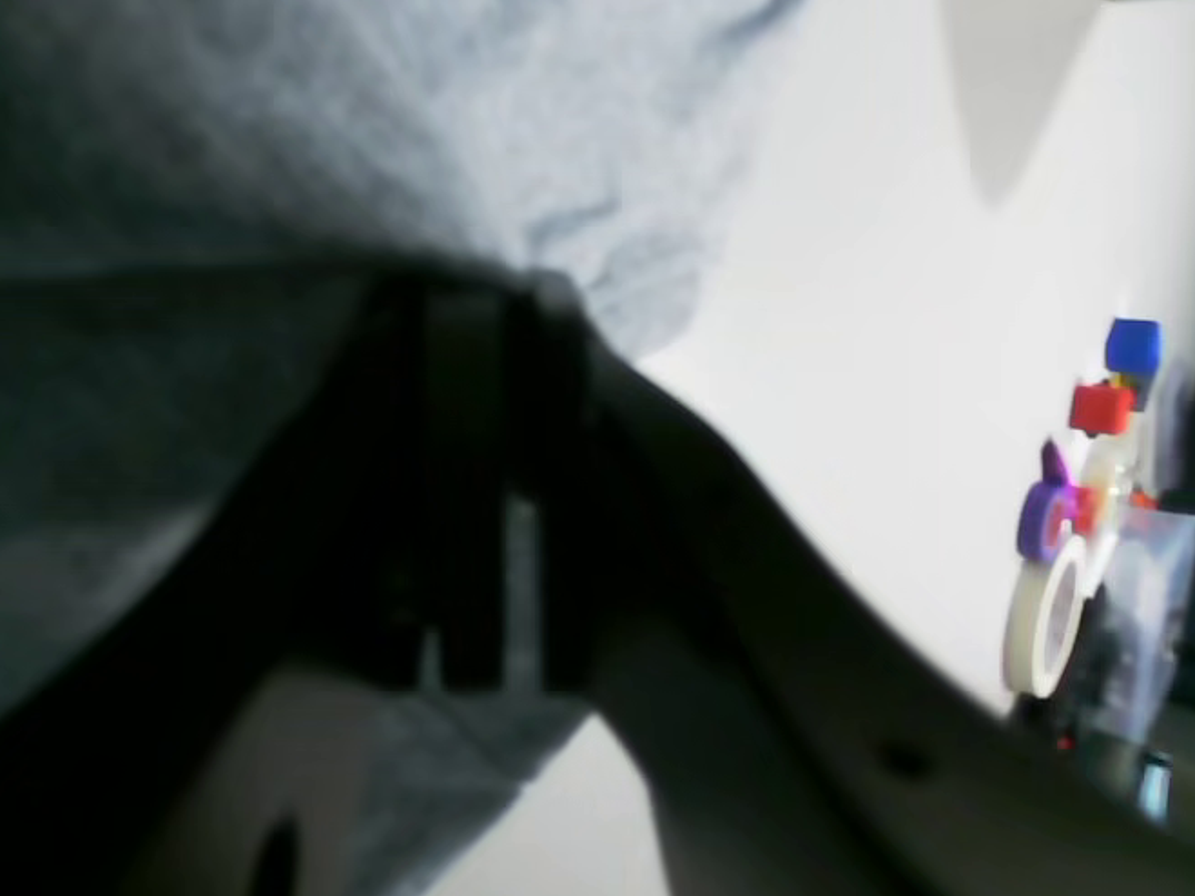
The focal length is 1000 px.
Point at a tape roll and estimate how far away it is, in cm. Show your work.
Pixel: (1050, 590)
Endpoints: (1028, 695), (1059, 548)
Size in pixels = sqrt((1059 - 1028)^2 + (695 - 548)^2) = 150 px
True size: about 10.3 cm
Distance = focal length * true size / size in pixels = 1000 * 10.3 / 150 = 68.7 cm
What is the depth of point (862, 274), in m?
0.380
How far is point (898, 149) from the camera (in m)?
0.380
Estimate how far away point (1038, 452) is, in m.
0.641
